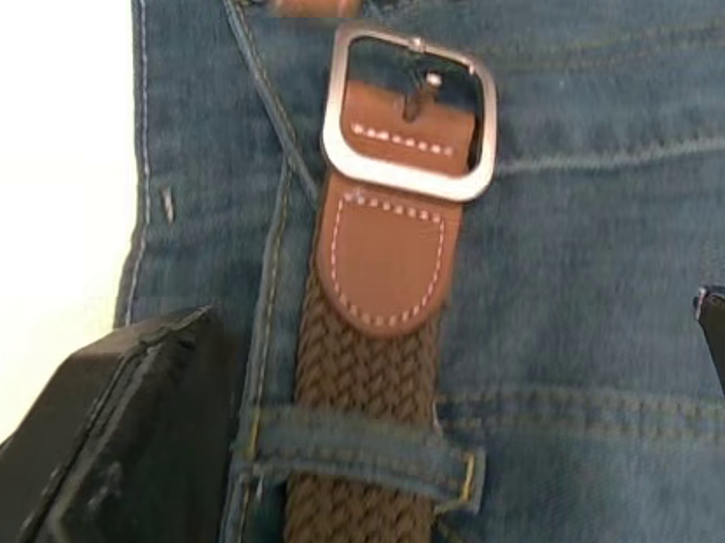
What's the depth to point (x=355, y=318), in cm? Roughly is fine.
~12 centimetres
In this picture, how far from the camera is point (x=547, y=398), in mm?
~135 millimetres
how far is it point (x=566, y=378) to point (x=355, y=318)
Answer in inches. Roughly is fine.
~2 inches
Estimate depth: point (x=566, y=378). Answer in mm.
~136 millimetres
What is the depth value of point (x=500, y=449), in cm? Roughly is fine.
~13 centimetres
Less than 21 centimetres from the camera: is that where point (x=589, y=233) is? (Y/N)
Y
